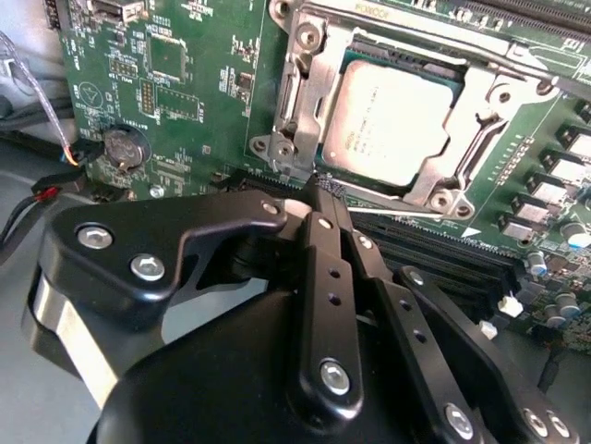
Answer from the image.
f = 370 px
A string stretched from the spot at 517,231 to the spot at 273,348 would measure 12.8 cm.
The camera sees the spot at 174,65 at a depth of 15.2 cm.
The Euclidean distance from the spot at 321,334 to the spot at 174,65 measures 13.1 cm.
